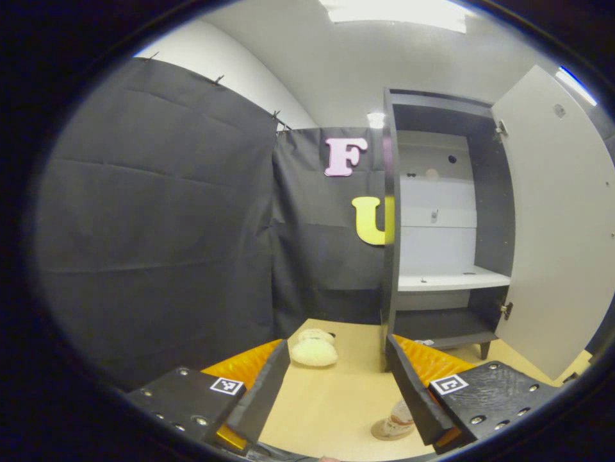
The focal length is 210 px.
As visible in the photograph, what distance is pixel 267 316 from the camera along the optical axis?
0.891m

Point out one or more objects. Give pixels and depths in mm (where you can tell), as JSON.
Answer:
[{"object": "cabinet", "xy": [391, 211]}, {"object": "cream soft toy", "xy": [312, 351], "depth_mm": 463}, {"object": "table", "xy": [339, 398]}, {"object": "tan coaster", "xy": [388, 432]}]

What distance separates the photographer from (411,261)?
24.32 inches

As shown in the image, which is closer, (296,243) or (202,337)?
(202,337)

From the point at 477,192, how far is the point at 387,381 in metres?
0.738

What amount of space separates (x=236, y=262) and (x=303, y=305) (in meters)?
0.417

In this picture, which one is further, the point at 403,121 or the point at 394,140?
the point at 403,121

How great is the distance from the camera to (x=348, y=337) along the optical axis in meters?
0.633

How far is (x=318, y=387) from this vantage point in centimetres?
36.7

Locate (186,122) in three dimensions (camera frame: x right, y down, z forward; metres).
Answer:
(-0.507, -0.483, 0.603)

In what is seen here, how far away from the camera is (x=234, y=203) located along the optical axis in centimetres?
86.9

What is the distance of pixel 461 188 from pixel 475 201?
0.074 m

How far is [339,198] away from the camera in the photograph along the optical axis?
1046mm

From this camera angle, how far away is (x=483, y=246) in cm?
48.7

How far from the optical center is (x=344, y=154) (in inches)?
44.21

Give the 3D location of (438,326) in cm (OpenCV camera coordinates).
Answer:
(37.6, 32.5, 45.3)

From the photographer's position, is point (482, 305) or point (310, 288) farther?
point (310, 288)

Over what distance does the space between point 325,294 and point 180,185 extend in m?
0.832
